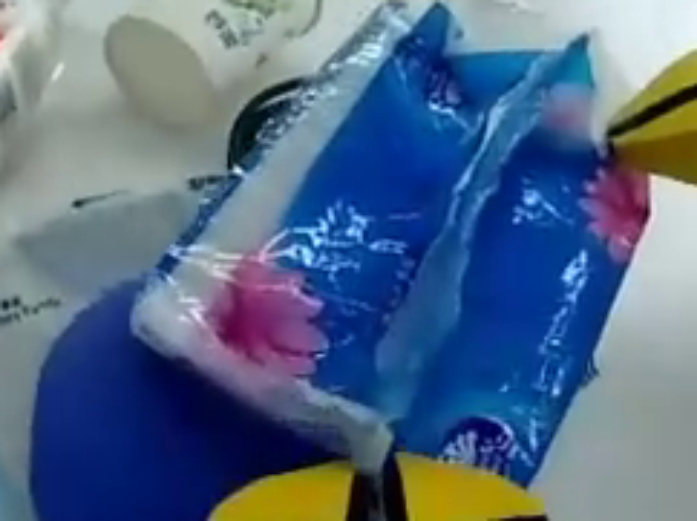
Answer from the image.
Width-wise, the blue flowered tissue pack at 401,277 comes in at 4.1 inches.
